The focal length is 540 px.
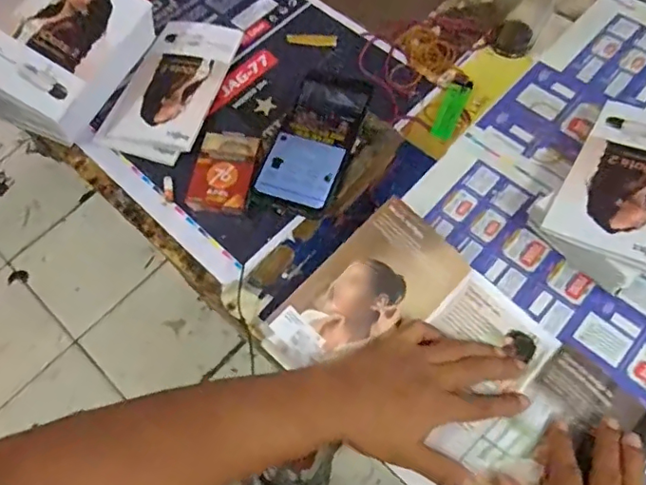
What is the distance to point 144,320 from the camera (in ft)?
4.20

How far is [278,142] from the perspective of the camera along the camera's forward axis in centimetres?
51.5

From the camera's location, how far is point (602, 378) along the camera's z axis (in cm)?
45.8

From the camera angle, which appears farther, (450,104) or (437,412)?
(450,104)

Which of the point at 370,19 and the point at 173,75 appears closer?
the point at 173,75

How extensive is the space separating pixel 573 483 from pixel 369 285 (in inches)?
8.68

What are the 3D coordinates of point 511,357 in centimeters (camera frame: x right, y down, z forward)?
(16.2, 9.8, 46.2)

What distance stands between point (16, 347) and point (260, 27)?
1045mm

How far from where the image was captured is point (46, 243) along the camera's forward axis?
1.40m

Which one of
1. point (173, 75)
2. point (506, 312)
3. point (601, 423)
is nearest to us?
point (601, 423)

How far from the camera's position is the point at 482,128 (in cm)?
57.8

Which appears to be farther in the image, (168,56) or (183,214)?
(168,56)

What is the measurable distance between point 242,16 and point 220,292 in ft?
1.20

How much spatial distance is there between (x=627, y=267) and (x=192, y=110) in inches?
17.92

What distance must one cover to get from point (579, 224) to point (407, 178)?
16.9 cm

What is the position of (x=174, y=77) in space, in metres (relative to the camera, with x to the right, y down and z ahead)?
(-0.168, -0.186, 0.605)

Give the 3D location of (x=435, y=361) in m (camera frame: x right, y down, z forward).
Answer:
(0.092, 0.098, 0.440)

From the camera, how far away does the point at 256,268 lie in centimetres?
52.1

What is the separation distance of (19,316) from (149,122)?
37.78 inches

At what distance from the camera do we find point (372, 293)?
1.597ft

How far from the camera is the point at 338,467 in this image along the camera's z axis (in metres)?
1.09

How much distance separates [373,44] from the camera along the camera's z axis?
640mm

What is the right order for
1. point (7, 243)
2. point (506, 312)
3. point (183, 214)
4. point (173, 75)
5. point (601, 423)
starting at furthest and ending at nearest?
1. point (7, 243)
2. point (173, 75)
3. point (183, 214)
4. point (506, 312)
5. point (601, 423)
